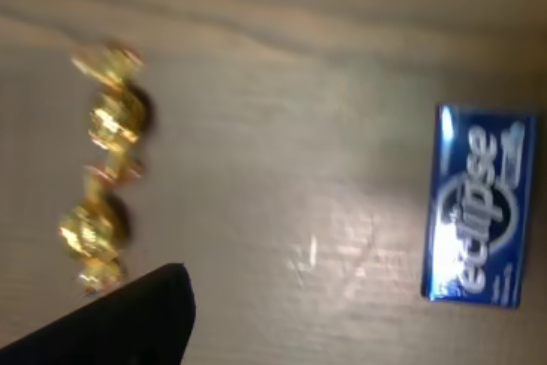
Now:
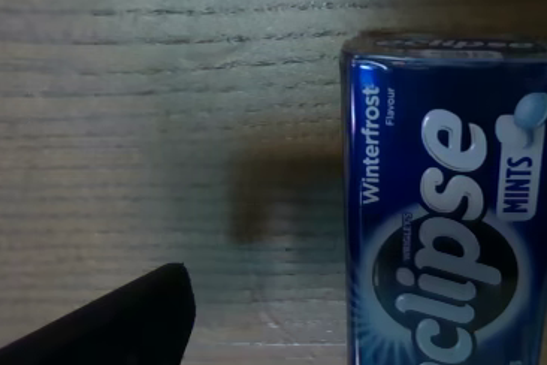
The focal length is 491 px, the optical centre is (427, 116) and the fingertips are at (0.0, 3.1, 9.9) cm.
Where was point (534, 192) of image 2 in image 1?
[517, 174]
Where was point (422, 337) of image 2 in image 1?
[462, 245]
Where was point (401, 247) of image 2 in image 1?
[456, 195]
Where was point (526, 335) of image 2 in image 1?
[515, 250]
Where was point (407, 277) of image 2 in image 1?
[457, 210]
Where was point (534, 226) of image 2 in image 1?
[518, 191]
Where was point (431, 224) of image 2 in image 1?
[470, 184]
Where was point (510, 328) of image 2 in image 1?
[507, 244]
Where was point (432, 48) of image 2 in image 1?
[475, 105]
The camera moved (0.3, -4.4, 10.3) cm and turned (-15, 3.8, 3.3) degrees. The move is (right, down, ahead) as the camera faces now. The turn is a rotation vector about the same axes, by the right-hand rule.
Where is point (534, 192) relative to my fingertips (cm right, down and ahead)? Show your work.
Same point in image 1: (517, 174)
Lens distortion: small
Corrected for the turn = (517, 174) rotated by (15, -3.8, -3.3) degrees = (483, 40)
Shift in y = 40 - 192 = -152 px
Pixels from centre = 40 - 116 = -76 px
Depth = (focal length * move down - pixels from centre * move ahead) / shift = (491 * (-4.4) - (-76) * 10.3) / (-152) = (-2160.4 - (-782.8)) / (-152) = -1377.6 / (-152) = 9.1 cm
Right of the camera = (x - centre x) * depth / focal length = (534 - 427) * 9.1 / 491 = 2.0 cm
Down from the camera = (y - centre y) * depth / focal length = (192 - 116) * 9.1 / 491 = 1.4 cm
From the fingertips = (right, down, depth) - fingertips = (2.0, 1.4, 9.1) - (0.0, 3.1, 9.9) = (2.0, -1.7, -0.8) cm
Would the fingertips close on that exact spot? no
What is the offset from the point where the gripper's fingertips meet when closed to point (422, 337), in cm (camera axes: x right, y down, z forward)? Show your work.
Same point in image 1: (462, 245)
Lens distortion: small
Corrected for the turn = (462, 245) rotated by (15, -3.8, -3.3) degrees = (432, 112)
Shift in y = 112 - 337 = -225 px
Pixels from centre = 112 - 116 = -4 px
Depth = (focal length * move down - pixels from centre * move ahead) / shift = (491 * (-4.4) - (-4) * 10.3) / (-225) = (-2160.4 - (-41.2)) / (-225) = -2119.2 / (-225) = 9.4 cm
Right of the camera = (x - centre x) * depth / focal length = (422 - 427) * 9.4 / 491 = -0.1 cm
Down from the camera = (y - centre y) * depth / focal length = (337 - 116) * 9.4 / 491 = 4.2 cm
From the fingertips = (right, down, depth) - fingertips = (-0.1, 4.2, 9.4) - (0.0, 3.1, 9.9) = (-0.1, 1.1, -0.5) cm
Would the fingertips close on that exact spot? yes
